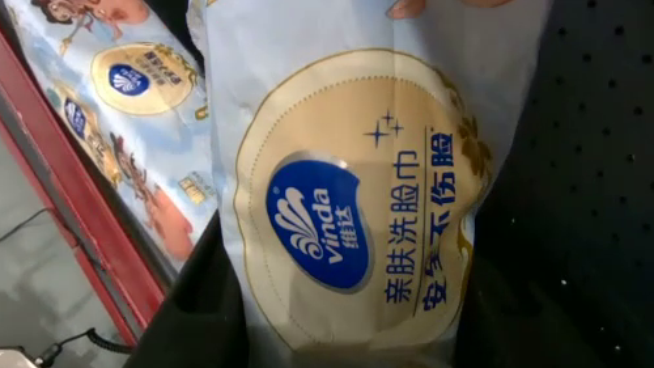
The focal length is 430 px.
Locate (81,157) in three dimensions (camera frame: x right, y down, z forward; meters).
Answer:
(-0.192, -0.020, 0.325)

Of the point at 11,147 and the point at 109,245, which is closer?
the point at 109,245

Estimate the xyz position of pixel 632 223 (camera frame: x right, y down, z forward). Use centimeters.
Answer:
(23.3, 3.0, 33.2)

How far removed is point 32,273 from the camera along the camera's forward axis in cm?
105.9

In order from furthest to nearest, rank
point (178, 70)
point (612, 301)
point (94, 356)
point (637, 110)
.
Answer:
1. point (94, 356)
2. point (612, 301)
3. point (637, 110)
4. point (178, 70)

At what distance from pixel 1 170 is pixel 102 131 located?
1.158 meters

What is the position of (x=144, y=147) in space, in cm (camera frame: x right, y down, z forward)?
(-9.8, -1.9, 22.6)

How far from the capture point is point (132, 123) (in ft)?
0.753

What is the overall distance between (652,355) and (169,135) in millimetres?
414

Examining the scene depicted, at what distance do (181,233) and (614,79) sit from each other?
30.5 centimetres

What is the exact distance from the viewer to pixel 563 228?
375 millimetres

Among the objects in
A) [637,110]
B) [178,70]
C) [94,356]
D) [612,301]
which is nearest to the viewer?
[178,70]

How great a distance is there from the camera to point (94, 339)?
963 millimetres

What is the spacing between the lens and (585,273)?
0.376 metres

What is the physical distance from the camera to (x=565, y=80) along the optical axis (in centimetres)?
32.8

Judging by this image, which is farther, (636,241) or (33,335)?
(33,335)

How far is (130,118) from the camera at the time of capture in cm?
23.0

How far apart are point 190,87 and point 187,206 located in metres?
0.076

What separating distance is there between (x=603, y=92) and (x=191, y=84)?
283mm

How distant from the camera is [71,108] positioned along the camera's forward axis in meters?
0.277

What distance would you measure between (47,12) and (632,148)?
1.298 feet

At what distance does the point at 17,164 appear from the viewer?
3.735 ft

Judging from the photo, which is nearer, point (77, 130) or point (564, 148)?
point (77, 130)
